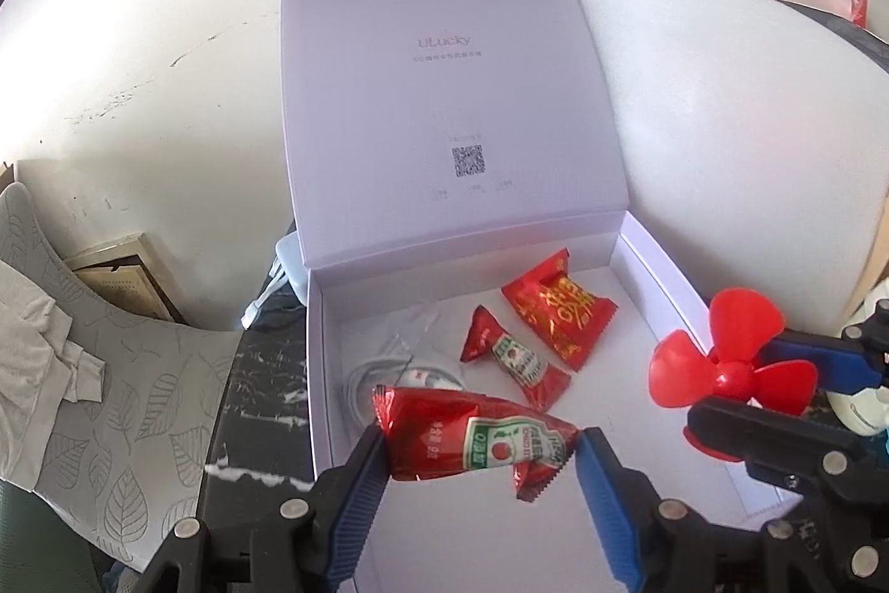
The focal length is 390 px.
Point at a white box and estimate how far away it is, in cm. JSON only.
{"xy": [467, 575], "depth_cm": 16.7}
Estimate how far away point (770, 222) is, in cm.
21.7
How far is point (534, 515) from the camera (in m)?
0.19
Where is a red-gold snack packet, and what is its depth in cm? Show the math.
Position in the image: (559, 310)
Endpoints: (532, 269), (596, 341)
Span in the image = √((596 − 532)² + (341 − 269)²) = 96 px
Actual span ≈ 6.2 cm
Distance = focal length × actual span ÷ span in the image = 390 × 6.2 ÷ 96 = 25.2 cm
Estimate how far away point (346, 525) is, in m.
0.07
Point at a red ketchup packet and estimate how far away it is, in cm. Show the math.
Position in the image: (440, 433)
Endpoints: (466, 471), (479, 394)
Span in the image = √((479 − 466)² + (471 − 394)²) = 78 px
Actual span ≈ 2.3 cm
Distance = focal length × actual span ÷ span in the image = 390 × 2.3 ÷ 78 = 11.5 cm
